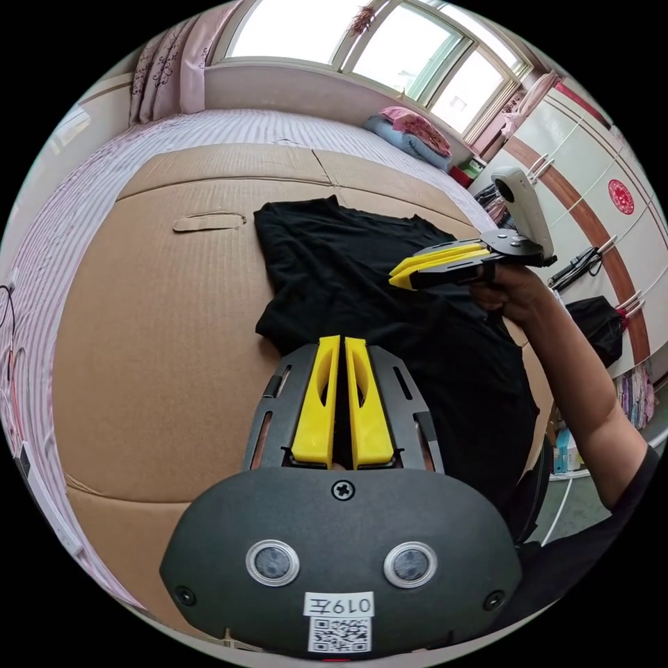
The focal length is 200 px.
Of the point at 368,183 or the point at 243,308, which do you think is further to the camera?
the point at 368,183

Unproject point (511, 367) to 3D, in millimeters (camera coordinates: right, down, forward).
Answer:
(425, 70, 359)

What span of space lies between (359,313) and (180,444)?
0.912 feet

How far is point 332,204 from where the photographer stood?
0.36 metres

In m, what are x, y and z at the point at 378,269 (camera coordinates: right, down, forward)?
(0.076, -0.121, 0.329)

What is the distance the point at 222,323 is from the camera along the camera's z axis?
21.5cm

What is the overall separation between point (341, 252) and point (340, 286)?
73 mm

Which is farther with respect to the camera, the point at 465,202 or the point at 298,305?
the point at 465,202

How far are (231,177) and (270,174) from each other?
100 mm

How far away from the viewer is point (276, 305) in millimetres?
222

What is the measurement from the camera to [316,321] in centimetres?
24.9

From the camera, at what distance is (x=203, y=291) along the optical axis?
0.22 metres

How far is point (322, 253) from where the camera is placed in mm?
302

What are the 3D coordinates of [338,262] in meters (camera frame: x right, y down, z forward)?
(0.004, -0.123, 0.306)

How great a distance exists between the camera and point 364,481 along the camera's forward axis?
4.9cm

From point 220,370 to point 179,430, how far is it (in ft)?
0.27

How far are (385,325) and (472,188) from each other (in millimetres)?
3034

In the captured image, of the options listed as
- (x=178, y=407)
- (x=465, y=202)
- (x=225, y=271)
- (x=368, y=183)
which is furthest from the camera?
(x=465, y=202)

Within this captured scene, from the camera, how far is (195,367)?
7.29 inches

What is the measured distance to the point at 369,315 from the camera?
283 mm

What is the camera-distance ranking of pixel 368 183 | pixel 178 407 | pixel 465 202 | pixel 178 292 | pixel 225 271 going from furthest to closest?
pixel 465 202
pixel 368 183
pixel 225 271
pixel 178 292
pixel 178 407

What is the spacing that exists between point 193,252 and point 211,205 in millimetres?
138

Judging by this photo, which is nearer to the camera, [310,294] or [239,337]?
[239,337]
